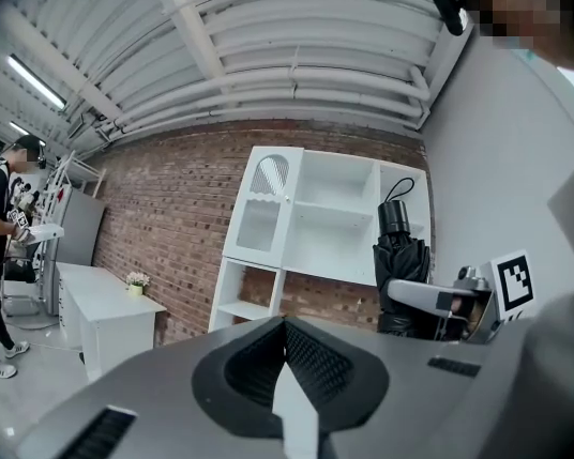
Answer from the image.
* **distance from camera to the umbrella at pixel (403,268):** 6.8 in
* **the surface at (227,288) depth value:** 30.0 in
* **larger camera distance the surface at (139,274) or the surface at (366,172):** The surface at (139,274)
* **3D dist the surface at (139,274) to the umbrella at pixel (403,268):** 63.0 in
